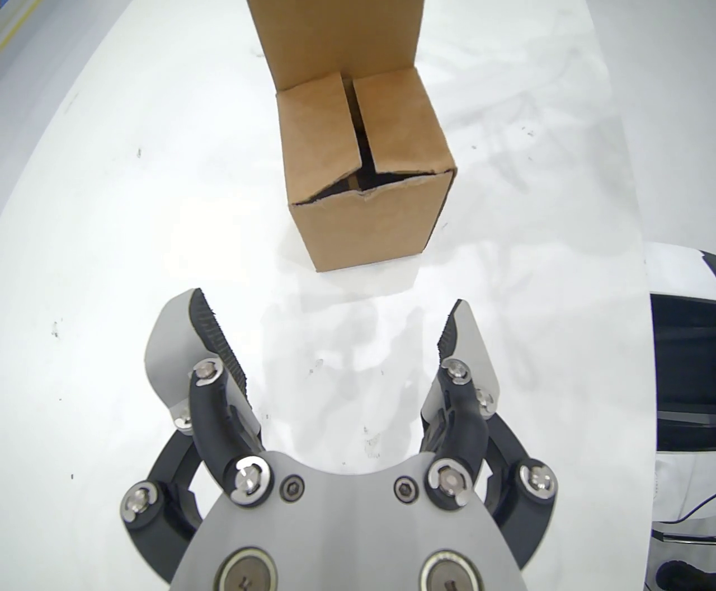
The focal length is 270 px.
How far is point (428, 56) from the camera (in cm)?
25.5
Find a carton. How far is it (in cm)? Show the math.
Position in the image: (366, 93)
Edge pixels: (280, 137), (432, 107)
Span in the image = √((432 − 280)² + (137 − 107)²) = 155 px
Actual span ≈ 8.0 cm
Depth = focal length × actual span / span in the image = 270 × 8.0 / 155 = 13.9 cm
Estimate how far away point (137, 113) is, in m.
0.257
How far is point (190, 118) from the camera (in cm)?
25.0
